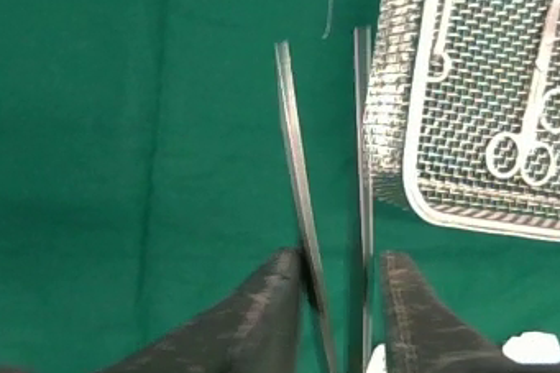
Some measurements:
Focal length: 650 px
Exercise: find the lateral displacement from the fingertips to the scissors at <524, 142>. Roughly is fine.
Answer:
10cm right, approximately.
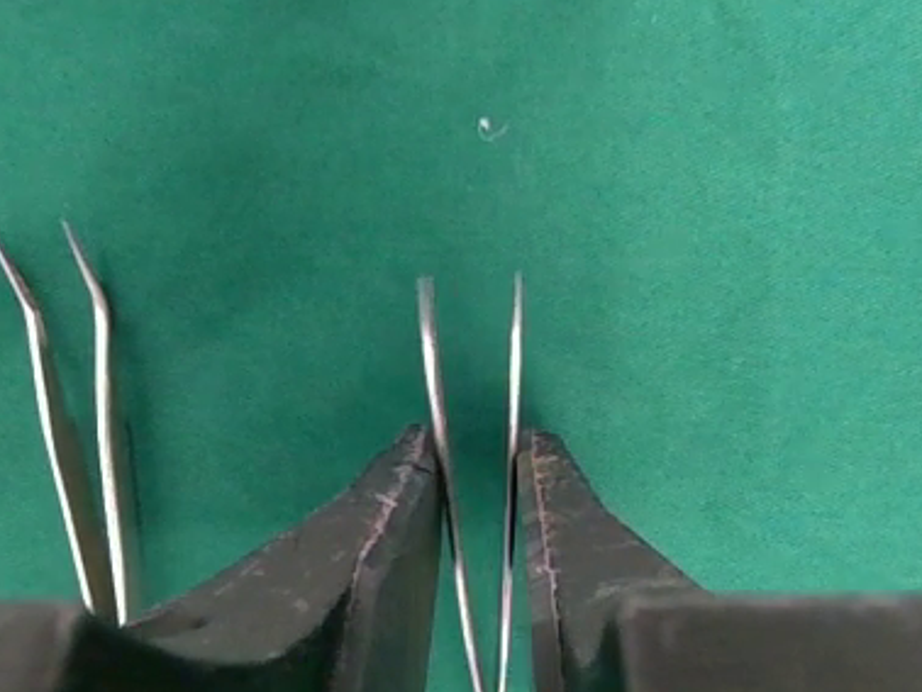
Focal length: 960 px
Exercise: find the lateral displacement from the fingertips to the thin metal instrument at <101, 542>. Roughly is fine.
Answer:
6cm left, approximately.
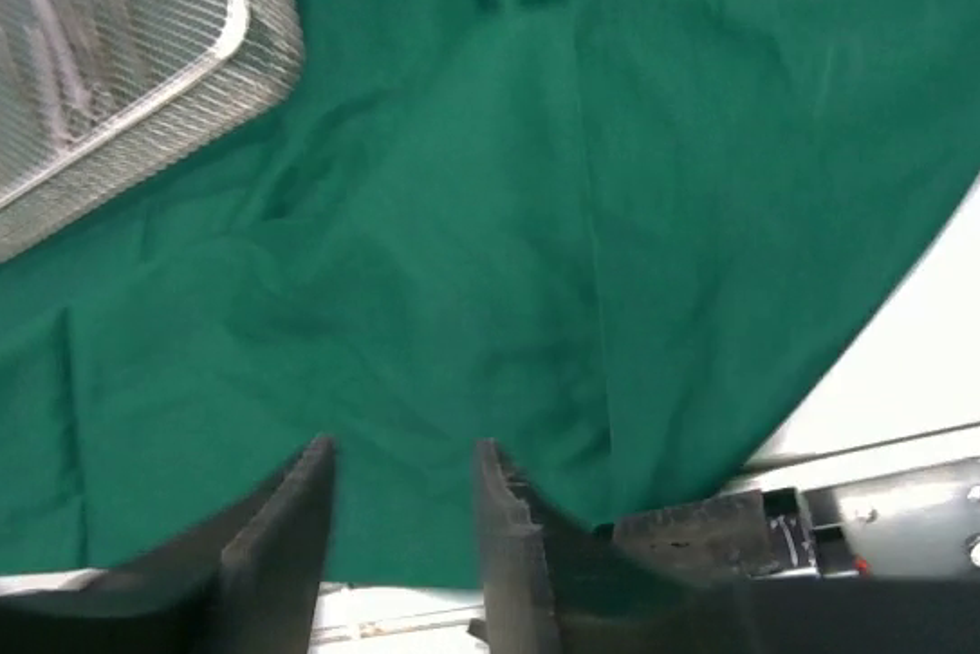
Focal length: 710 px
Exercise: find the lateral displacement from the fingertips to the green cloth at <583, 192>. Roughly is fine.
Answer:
8cm right, approximately.
